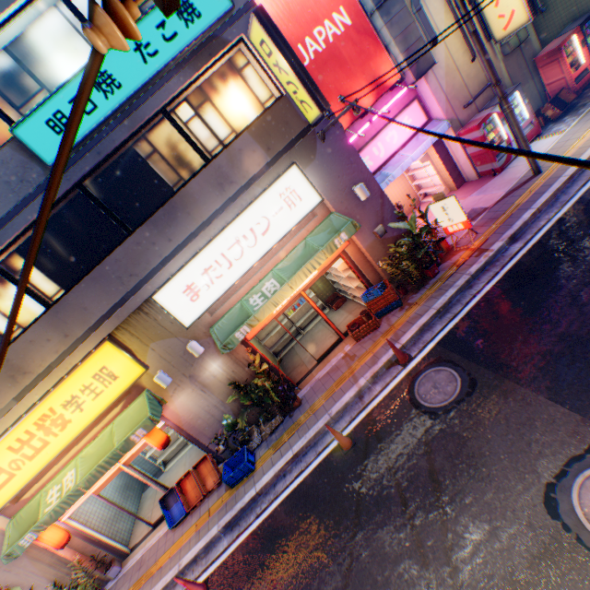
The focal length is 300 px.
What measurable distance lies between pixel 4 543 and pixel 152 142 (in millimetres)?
11718

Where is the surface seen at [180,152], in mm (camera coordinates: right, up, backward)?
(-3105, 3853, -7980)

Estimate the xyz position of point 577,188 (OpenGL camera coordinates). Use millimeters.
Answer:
(7820, 2947, -8164)

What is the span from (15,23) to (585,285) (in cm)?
1332

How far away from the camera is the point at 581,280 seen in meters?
6.18

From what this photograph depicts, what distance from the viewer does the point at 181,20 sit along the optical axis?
6.85 meters

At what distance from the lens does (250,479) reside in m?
8.26

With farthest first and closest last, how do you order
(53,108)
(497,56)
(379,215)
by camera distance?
(497,56) > (379,215) > (53,108)

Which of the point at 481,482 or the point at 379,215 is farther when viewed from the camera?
the point at 379,215

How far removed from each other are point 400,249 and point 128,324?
8114mm

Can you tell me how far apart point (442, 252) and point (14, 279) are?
1160cm

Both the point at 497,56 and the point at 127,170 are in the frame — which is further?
the point at 497,56

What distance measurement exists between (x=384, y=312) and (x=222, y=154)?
6653 mm

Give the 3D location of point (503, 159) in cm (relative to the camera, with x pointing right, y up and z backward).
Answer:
(782, 509, -1105)

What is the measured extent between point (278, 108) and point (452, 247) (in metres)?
6.87

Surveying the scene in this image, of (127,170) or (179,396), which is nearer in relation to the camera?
(127,170)

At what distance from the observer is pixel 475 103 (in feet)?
37.2

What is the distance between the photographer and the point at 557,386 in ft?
16.7

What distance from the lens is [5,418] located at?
24.8ft

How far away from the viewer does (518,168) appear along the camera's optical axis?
1058 cm

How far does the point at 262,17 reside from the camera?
6.62 meters

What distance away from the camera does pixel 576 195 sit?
8000 millimetres

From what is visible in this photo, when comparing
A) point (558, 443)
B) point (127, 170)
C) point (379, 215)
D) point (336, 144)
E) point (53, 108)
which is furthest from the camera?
point (379, 215)
